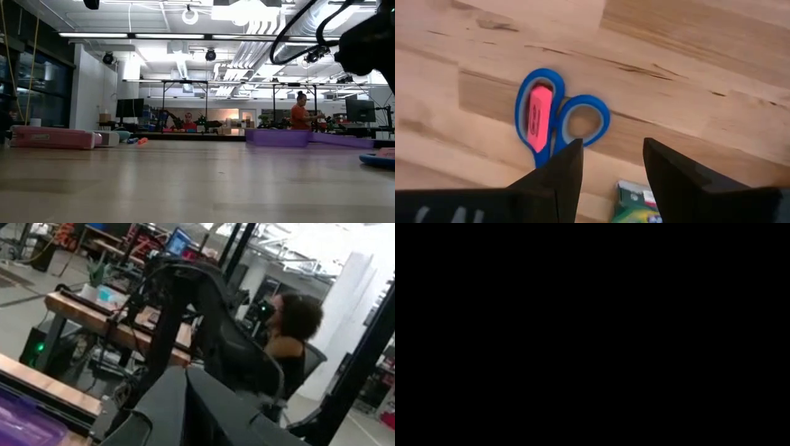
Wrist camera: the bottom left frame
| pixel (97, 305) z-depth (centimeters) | 195.3 |
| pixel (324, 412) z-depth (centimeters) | 74.5 |
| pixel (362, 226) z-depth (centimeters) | 509.6 |
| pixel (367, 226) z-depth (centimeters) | 502.7 |
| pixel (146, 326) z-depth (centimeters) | 187.1 |
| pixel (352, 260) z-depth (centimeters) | 505.8 |
